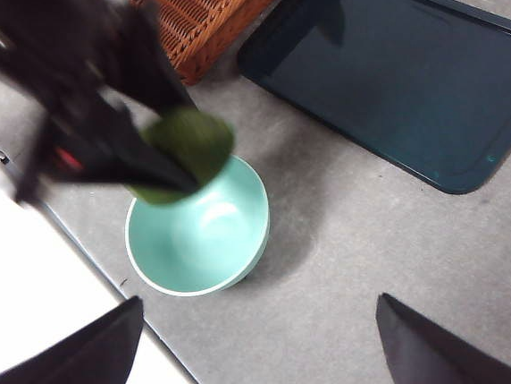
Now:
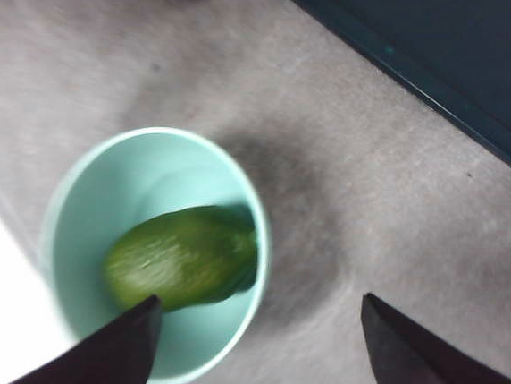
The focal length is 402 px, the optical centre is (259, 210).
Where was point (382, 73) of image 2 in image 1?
[327, 127]
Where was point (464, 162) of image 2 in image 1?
[377, 169]
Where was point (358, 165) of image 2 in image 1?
[318, 177]
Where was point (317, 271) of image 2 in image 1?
[298, 241]
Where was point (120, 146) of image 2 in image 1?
hidden
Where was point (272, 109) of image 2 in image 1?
[264, 151]
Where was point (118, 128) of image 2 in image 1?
hidden
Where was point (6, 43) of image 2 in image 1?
hidden
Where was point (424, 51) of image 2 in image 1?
[349, 114]
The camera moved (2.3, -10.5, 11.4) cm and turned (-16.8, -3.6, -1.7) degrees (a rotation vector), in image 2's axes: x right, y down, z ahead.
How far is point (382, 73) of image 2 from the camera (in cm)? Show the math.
Match in image 1: (327, 127)
Lens distortion: small
Corrected for the turn = (327, 127) rotated by (16.8, 3.6, 1.7) degrees = (368, -7)
Parallax in y = -7 - 73 = -80 px
Pixels from centre = -7 - 210 = -217 px
Depth = (focal length · move down - pixels from centre · move ahead) / parallax = (402 · (-10.5) - (-217) · 11.4) / (-80) = (-4221 - (-2473.8)) / (-80) = -1747.2 / (-80) = 21.8 cm
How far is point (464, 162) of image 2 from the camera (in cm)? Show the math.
Match in image 1: (377, 169)
Lens distortion: small
Corrected for the turn = (377, 169) rotated by (16.8, 3.6, 1.7) degrees = (419, 44)
Parallax in y = 44 - 162 = -118 px
Pixels from centre = 44 - 210 = -166 px
Depth = (focal length · move down - pixels from centre · move ahead) / parallax = (402 · (-10.5) - (-166) · 11.4) / (-118) = (-4221 - (-1892.4)) / (-118) = -2328.6 / (-118) = 19.7 cm
